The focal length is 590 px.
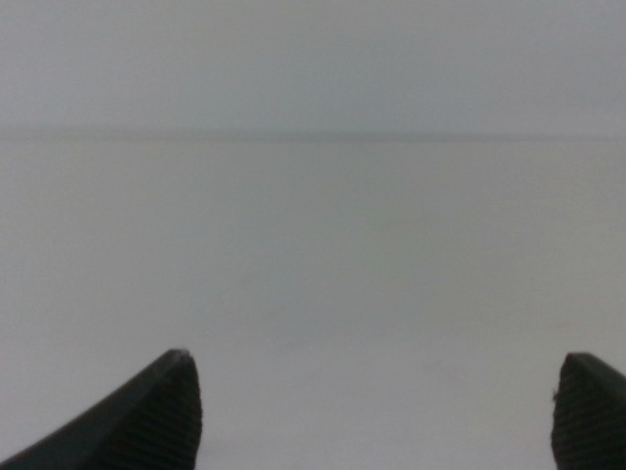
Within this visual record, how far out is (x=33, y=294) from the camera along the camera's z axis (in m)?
0.501

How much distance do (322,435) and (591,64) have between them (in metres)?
0.375

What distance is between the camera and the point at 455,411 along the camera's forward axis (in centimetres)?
47.5

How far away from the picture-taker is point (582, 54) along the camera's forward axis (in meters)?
0.471

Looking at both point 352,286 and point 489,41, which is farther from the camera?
point 352,286

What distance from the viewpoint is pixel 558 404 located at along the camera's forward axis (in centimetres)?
11.5

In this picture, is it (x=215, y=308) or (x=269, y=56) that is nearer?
(x=269, y=56)

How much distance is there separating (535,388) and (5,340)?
43.0 centimetres

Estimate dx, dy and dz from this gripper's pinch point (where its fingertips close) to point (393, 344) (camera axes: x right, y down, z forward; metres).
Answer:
(0.055, 0.062, 0.382)

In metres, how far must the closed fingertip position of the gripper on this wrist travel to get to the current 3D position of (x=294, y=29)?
0.372

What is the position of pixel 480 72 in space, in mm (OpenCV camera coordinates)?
(140, -136, 488)

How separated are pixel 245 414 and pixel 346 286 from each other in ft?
0.448

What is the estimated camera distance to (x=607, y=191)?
575mm

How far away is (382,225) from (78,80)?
0.934 ft

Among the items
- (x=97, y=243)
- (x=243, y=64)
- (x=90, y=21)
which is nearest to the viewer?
(x=90, y=21)

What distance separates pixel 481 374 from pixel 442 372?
0.033 m

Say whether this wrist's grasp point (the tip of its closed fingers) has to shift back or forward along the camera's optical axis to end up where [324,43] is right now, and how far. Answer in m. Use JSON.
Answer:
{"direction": "forward", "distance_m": 0.337}

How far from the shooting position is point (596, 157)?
0.592m

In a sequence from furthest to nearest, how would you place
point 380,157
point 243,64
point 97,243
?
point 380,157 → point 97,243 → point 243,64

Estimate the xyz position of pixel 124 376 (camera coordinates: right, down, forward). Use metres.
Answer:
(-0.150, 0.113, 0.482)

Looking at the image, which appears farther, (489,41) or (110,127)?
(110,127)

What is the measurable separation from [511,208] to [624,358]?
16.6 cm

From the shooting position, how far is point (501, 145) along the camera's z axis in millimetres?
591

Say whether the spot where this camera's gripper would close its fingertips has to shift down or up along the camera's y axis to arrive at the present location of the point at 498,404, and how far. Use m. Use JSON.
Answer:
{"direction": "down", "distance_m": 0.107}

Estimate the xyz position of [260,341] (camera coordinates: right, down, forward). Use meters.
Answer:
(-0.044, 0.089, 0.500)

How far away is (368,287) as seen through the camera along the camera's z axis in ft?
1.718

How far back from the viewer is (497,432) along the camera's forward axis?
1.534ft
